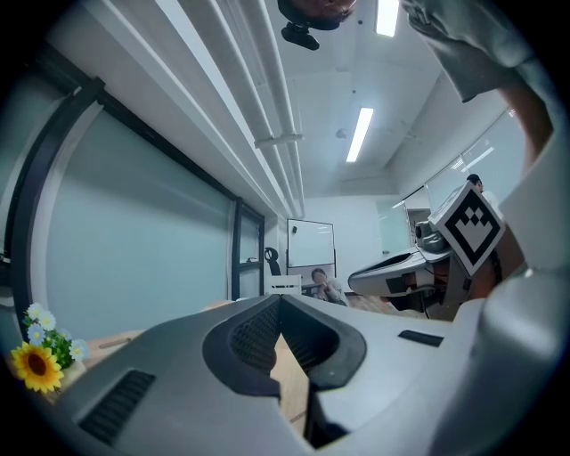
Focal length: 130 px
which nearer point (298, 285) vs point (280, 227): point (298, 285)
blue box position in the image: no blue box in this image
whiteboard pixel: (309, 243)
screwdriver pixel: not in frame
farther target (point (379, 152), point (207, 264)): point (379, 152)
